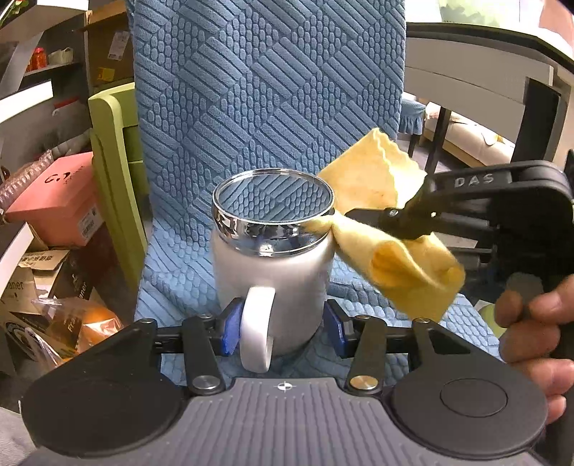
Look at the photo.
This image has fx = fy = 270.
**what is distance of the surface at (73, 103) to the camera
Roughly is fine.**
1141 mm

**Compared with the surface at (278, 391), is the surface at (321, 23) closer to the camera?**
no

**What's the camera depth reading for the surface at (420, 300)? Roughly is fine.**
157 mm

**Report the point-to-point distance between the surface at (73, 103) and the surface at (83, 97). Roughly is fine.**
117 mm

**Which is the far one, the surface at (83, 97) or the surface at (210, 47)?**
the surface at (83, 97)

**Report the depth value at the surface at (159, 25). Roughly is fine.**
199 mm

